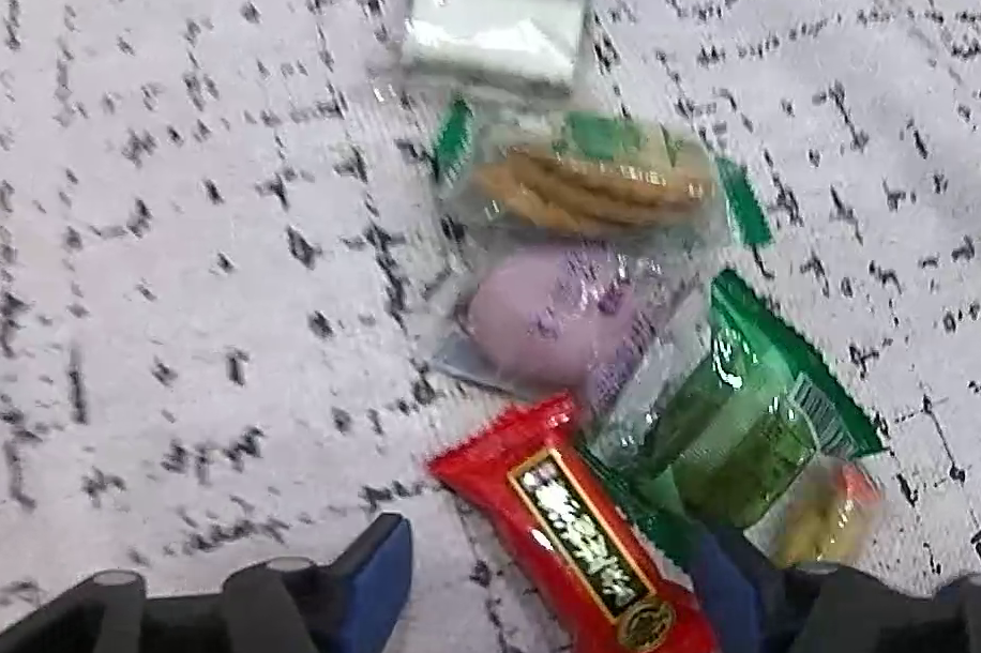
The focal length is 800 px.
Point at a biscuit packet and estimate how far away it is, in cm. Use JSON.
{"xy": [577, 175], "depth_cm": 17.7}
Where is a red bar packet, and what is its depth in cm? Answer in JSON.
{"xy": [637, 628], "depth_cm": 16.1}
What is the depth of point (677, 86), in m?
0.238
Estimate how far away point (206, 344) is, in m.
0.178
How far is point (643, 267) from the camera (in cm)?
18.2
